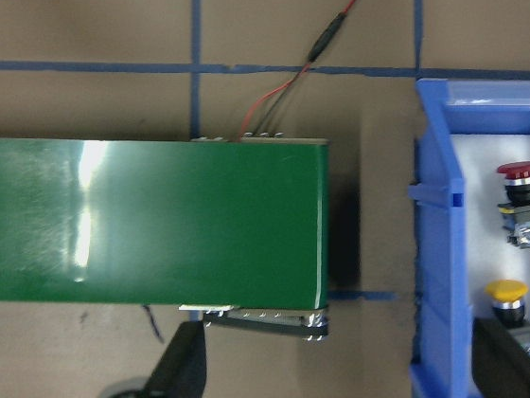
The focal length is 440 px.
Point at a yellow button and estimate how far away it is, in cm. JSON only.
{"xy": [504, 291], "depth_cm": 42.0}
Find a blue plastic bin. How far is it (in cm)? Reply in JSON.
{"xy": [458, 106], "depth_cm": 39.8}
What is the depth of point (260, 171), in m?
0.396
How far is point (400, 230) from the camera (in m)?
0.466
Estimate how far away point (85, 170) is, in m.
0.396
